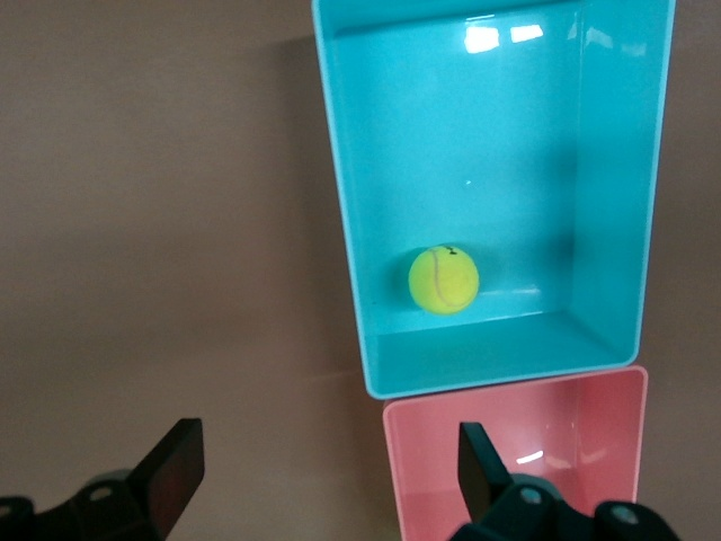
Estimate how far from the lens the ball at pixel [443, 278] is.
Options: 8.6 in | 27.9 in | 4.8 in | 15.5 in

15.5 in

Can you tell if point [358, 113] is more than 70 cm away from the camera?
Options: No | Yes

No

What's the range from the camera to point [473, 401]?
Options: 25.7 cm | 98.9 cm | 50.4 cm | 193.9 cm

50.4 cm

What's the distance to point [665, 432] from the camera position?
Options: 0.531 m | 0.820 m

0.531 m

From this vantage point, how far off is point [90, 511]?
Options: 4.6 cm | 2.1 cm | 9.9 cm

9.9 cm

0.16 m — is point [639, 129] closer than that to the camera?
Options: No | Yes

No

